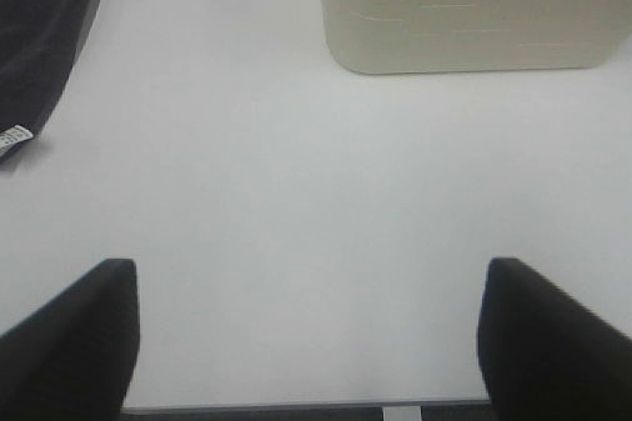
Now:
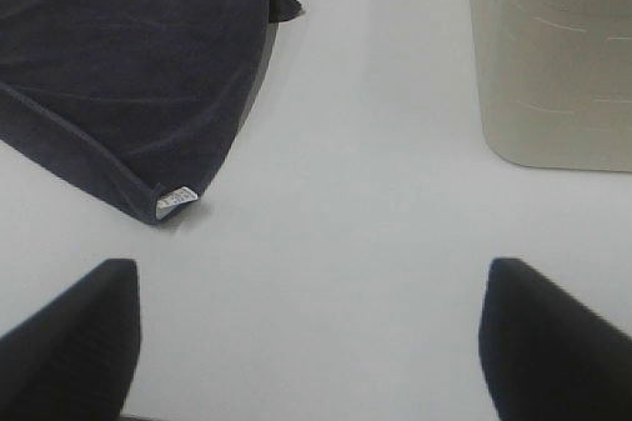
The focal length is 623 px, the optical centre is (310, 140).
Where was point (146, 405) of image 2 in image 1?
out of view
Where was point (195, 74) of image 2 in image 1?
[20, 0]
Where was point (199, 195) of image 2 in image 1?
[34, 133]
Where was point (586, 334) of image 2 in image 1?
on the gripper
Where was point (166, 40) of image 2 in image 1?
out of view
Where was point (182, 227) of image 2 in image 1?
[21, 168]
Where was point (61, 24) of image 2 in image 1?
out of view
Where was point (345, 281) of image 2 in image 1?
[197, 204]
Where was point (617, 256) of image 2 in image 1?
[449, 152]
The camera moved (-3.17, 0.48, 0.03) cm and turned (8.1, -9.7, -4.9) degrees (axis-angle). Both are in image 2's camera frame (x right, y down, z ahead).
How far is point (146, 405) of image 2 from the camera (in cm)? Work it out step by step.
Match in image 1: out of view, so can't triangulate
Depth by eye ≈ 35.2 cm
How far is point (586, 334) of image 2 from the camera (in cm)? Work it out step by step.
Match in image 1: it moves with the camera, so can't triangulate
Depth by eye ≈ 8.9 cm
